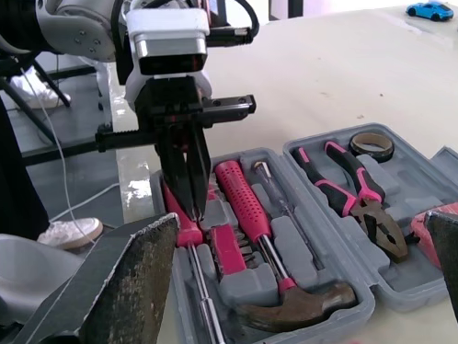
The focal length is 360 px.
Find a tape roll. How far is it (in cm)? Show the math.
Position in the image: (372, 146)
Opposite edges: (352, 137), (392, 152)
Size in the image = sqrt((392 - 352)^2 + (152 - 137)^2) = 43 px
Physical size: about 4.2 cm
Depth = focal length * physical size / size in the image = 360 * 4.2 / 43 = 35.2 cm
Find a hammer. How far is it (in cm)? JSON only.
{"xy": [259, 243], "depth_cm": 26.8}
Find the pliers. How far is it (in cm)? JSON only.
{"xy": [372, 217], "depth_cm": 26.4}
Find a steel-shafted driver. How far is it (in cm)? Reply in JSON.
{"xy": [205, 302], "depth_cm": 23.2}
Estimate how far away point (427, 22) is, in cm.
74.6
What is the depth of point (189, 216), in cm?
26.6
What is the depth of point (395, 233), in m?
0.268
